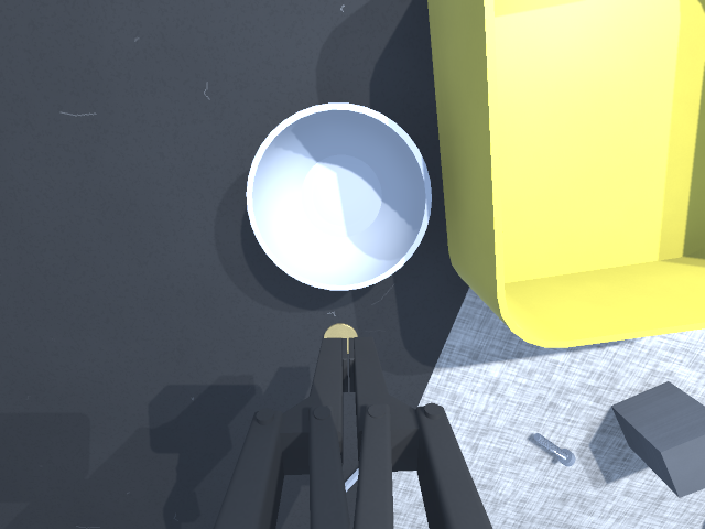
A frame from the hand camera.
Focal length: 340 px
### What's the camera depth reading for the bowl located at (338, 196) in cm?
20.6 cm

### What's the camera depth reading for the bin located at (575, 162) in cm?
20.0 cm

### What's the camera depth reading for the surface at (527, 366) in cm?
24.2 cm

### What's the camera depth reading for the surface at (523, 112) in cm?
19.3 cm

